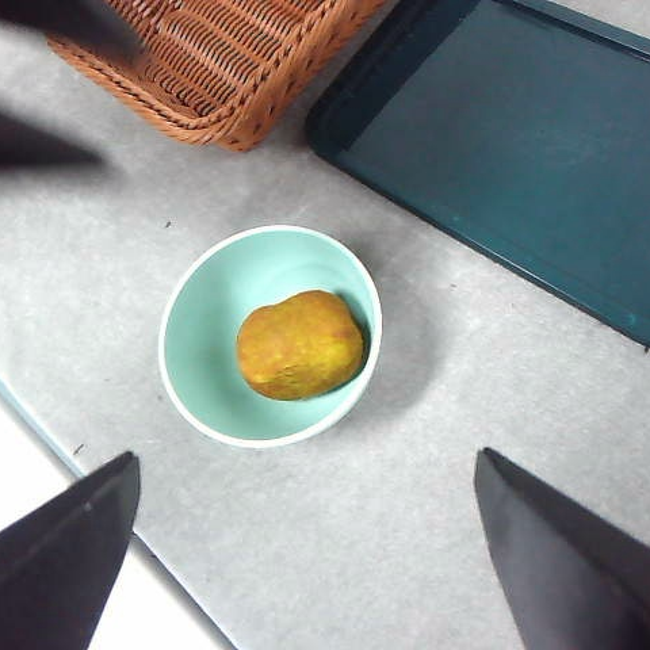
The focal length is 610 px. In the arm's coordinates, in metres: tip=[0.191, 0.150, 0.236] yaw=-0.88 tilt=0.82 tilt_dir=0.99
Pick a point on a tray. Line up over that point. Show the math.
Tray: at (542, 148)
Where the gripper would land: (430, 541)
Offset right in the picture ≈ 0.082 m
Offset up in the picture ≈ 0.218 m
Picture right, in the arm's axes = (cos(yaw), sin(yaw)) = (cos(-0.88), sin(-0.88)) = (0.637, -0.771)
Picture up, in the arm's axes = (-sin(yaw), cos(yaw)) = (0.771, 0.637)
Move = offset right * picture right + offset up * picture up = 0.082 * (0.637, -0.771) + 0.218 * (0.771, 0.637) = (0.220, 0.076) m
New position = tip + move = (0.191, 0.150) + (0.220, 0.076) = (0.411, 0.226) m
Length of the move = sqrt(0.220^2 + 0.076^2) = 0.233 m
Lined up already (within 0.02 m)? 0.233 >= 0.02, so no
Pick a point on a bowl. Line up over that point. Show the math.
Bowl: at (203, 340)
Where the gripper would land: (430, 541)
Offset right in the picture ≈ -0.118 m
Offset up in the picture ≈ 0.108 m
Picture right, in the arm's axes = (cos(yaw), sin(yaw)) = (cos(-0.88), sin(-0.88)) = (0.637, -0.771)
Picture up, in the arm's axes = (-sin(yaw), cos(yaw)) = (0.771, 0.637)
Move = offset right * picture right + offset up * picture up = -0.118 * (0.637, -0.771) + 0.108 * (0.771, 0.637) = (0.008, 0.160) m
New position = tip + move = (0.191, 0.150) + (0.008, 0.160) = (0.199, 0.310) m
Length of the move = sqrt(0.008^2 + 0.160^2) = 0.160 m
Lined up already (within 0.02 m)? 0.160 >= 0.02, so no
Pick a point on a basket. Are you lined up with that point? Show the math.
Basket: at (214, 54)
Where the gripper would land: (430, 541)
Offset right in the picture ≈ -0.130 m
Offset up in the picture ≈ 0.337 m
Picture right, in the arm's axes = (cos(yaw), sin(yaw)) = (cos(-0.88), sin(-0.88)) = (0.637, -0.771)
Picture up, in the arm's axes = (-sin(yaw), cos(yaw)) = (0.771, 0.637)
Move = offset right * picture right + offset up * picture up = -0.130 * (0.637, -0.771) + 0.337 * (0.771, 0.637) = (0.177, 0.315) m
New position = tip + move = (0.191, 0.150) + (0.177, 0.315) = (0.368, 0.465) m
Length of the move = sqrt(0.177^2 + 0.315^2) = 0.361 m
Lined up (within 0.02 m)? 0.361 >= 0.02, so no
